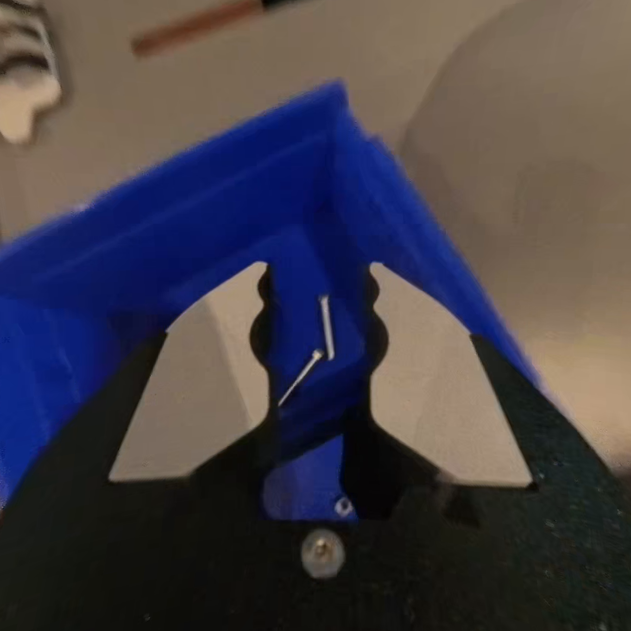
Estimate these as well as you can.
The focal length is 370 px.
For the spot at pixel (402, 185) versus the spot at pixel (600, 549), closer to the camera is the spot at pixel (600, 549).
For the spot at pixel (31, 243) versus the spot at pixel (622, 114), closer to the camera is the spot at pixel (31, 243).
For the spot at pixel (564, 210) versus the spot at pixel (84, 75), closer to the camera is the spot at pixel (564, 210).
